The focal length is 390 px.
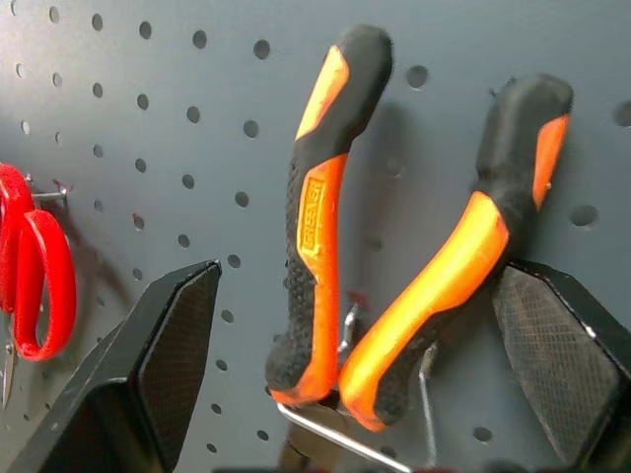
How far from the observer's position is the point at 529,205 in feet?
0.27

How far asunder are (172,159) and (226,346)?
0.07 meters

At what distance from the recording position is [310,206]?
91 mm

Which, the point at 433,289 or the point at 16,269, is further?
the point at 16,269

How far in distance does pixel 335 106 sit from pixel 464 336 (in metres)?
0.07

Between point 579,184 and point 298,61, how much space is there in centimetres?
8.1

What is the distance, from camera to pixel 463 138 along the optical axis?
10.0 centimetres

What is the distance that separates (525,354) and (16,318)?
0.660 feet

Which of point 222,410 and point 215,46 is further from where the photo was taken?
point 222,410

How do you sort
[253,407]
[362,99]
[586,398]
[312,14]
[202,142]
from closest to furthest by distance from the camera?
1. [586,398]
2. [362,99]
3. [312,14]
4. [202,142]
5. [253,407]

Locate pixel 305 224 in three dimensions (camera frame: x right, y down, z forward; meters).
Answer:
(-0.001, -0.003, 0.092)

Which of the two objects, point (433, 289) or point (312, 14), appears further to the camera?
point (312, 14)

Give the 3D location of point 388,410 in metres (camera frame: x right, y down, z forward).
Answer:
(0.020, 0.044, 0.098)

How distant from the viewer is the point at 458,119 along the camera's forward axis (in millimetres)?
100

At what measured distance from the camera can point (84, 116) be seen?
15.7cm

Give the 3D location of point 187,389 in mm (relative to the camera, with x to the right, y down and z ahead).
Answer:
(-25, 31, 79)

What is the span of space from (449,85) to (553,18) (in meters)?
0.03

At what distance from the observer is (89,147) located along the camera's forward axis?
16.0cm

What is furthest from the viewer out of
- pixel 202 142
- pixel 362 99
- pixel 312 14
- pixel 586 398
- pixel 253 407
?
pixel 253 407

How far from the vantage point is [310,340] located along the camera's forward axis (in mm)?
97

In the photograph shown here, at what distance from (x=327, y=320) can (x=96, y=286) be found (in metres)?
0.13

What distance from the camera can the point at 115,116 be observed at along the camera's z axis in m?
0.15

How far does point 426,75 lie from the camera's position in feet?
0.33
